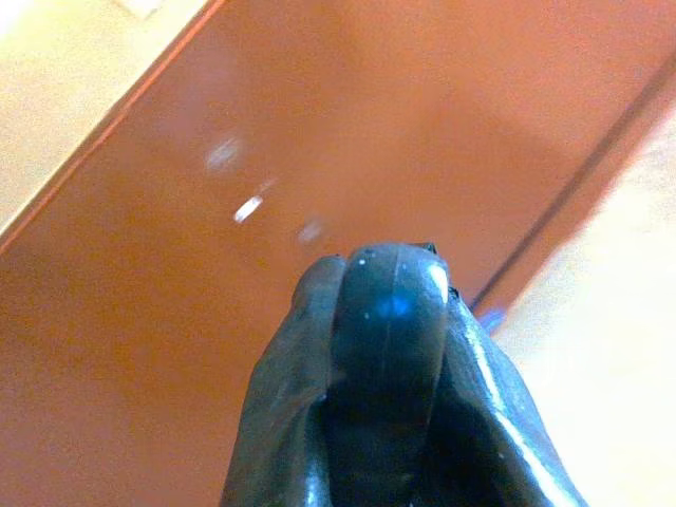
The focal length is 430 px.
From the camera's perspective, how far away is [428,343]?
0.06m

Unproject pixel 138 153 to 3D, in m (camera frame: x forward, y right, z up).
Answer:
(0.820, -0.384, 0.177)

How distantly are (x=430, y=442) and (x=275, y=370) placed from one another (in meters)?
0.03

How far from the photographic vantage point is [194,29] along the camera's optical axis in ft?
2.65

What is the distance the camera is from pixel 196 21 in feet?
2.66

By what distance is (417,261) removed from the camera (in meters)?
0.06

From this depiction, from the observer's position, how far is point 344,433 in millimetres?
60

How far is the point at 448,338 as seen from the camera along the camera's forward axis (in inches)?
2.60

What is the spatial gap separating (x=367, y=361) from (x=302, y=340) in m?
0.01

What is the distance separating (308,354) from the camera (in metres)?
0.07

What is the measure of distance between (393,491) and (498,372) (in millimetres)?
23

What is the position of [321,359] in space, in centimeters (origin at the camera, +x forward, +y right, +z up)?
(6.5, -0.3, -1.7)

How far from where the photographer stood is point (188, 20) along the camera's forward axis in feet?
2.77

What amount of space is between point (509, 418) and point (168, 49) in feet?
3.06

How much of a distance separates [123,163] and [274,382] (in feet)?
2.89

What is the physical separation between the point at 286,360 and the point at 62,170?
98.3 centimetres

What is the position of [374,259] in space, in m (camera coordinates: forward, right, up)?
(0.064, 0.005, -0.002)

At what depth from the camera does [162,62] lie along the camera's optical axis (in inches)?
32.41
